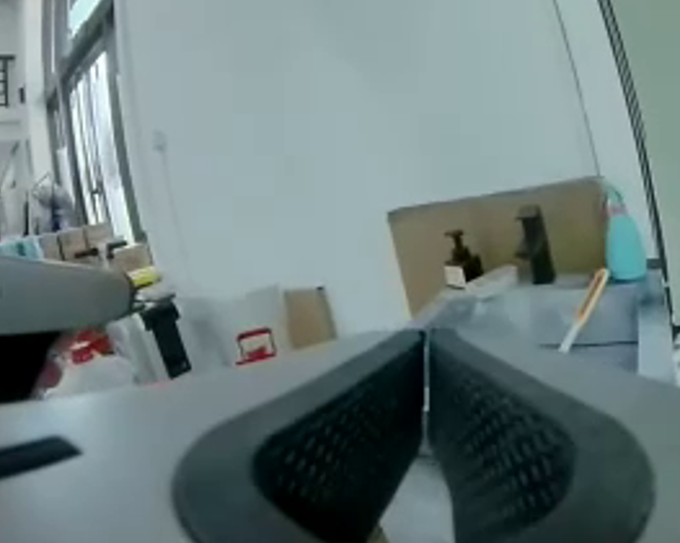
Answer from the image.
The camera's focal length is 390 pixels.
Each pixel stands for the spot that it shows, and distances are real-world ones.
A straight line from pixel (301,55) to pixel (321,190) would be 45.2 centimeters long.
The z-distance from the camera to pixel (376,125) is 106.3 centimeters.
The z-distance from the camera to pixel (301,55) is 116.1 centimeters.
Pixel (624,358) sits 66.2 centimeters from the camera.
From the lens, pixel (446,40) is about 83.8 centimeters away.
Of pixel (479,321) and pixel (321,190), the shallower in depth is pixel (479,321).
